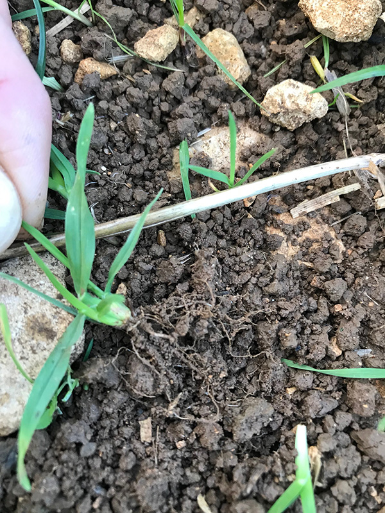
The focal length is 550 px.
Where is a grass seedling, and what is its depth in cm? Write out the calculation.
Pixel: (233, 154)
Opposite edges: (184, 190), (275, 149)
Span in the image = sqrt((275 - 184)^2 + (190 - 149)^2) = 100 px
Real span ≈ 3.3 cm
Depth = focal length * real span / span in the image = 550 * 3.3 / 100 = 18.1 cm
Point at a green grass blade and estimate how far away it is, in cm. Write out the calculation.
Pixel: (80, 213)
Opposite edges: (78, 295), (90, 103)
Span in the image = sqrt((90 - 78)^2 + (295 - 103)^2) = 192 px
Real span ≈ 5.6 cm
Depth = focal length * real span / span in the image = 550 * 5.6 / 192 = 16.0 cm
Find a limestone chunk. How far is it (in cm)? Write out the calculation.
Pixel: (292, 104)
Opposite edges: (262, 103), (327, 106)
Span in the image = sqrt((327 - 262)^2 + (106 - 103)^2) = 65 px
Real span ≈ 2.4 cm
Depth = focal length * real span / span in the image = 550 * 2.4 / 65 = 20.3 cm
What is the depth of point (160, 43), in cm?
19.9
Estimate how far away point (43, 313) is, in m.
0.176
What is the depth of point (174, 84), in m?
0.202
